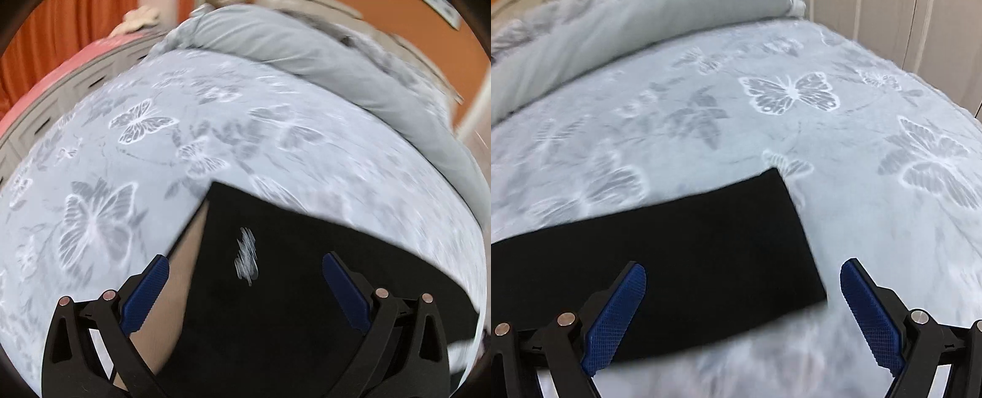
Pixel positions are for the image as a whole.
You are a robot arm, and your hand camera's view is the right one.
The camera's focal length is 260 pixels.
(1) Tell me the distance between the surface at 669,158 and the pants at 700,260.
Solution: 124 millimeters
(2) Does the camera see the pants at 700,260 from a shorter distance than the surface at 813,21?
Solution: Yes
(3) What is the distance between the surface at 671,394 and the surface at 604,249, measured point to point?
Solution: 126 millimeters
(4) How far is the surface at 669,158 from where the picture was taken?
Solution: 263 millimeters
(5) Give the range difference of the surface at 670,194 relative to the surface at 604,249.
Solution: 38 millimeters
(6) If I drew a straight line from the surface at 813,21 to the surface at 719,22, how long would it be?
Solution: 1172 millimeters
(7) Camera-to-surface at 719,22 range?
Solution: 500 millimeters
